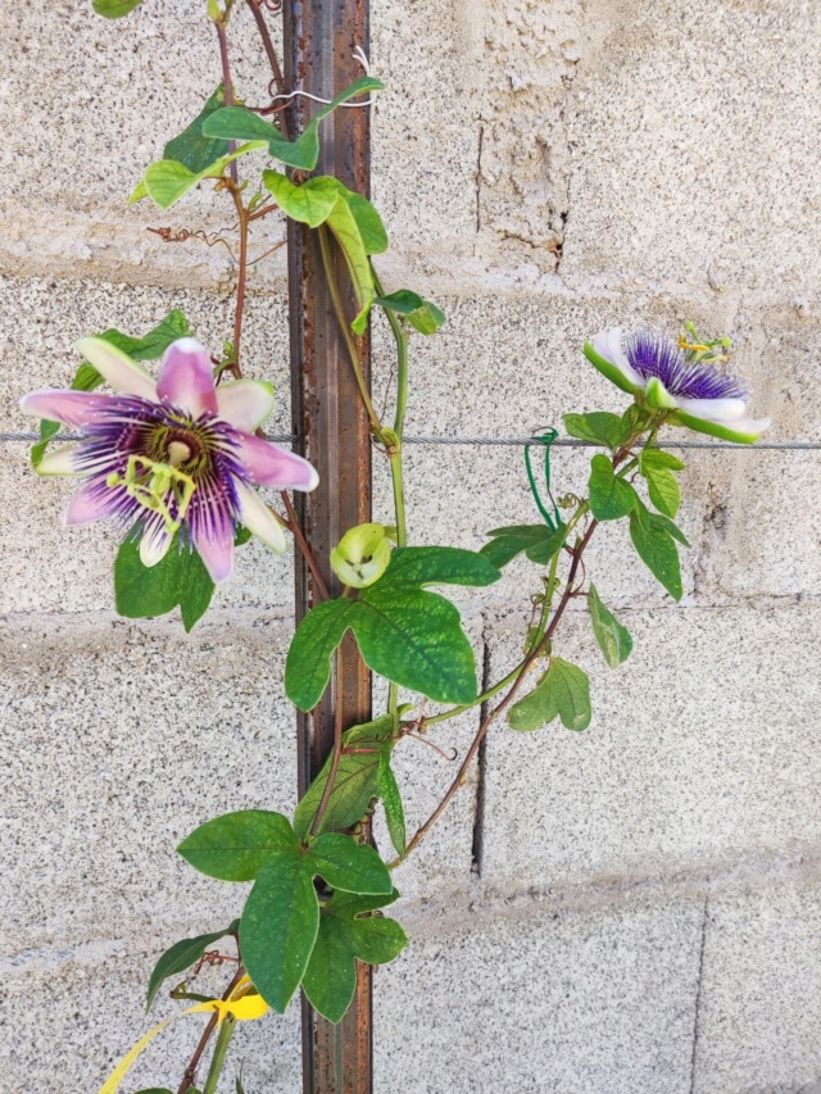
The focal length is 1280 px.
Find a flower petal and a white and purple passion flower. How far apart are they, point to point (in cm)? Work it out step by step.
Flower petal: at (724, 431), depth ~ 41.1 cm
White and purple passion flower: at (172, 454), depth ~ 37.0 cm
Gap in the image plane ~ 17.0 cm
Depth gap = 41.1 - 37.0 = 4.1 cm
Total distance = sqrt(gap in the image plane**2 + depth gap**2) = sqrt(17.0**2 + 4.1**2) = 17.5 cm
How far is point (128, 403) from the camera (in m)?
0.362
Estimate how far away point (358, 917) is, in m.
0.453
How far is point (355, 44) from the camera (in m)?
0.385
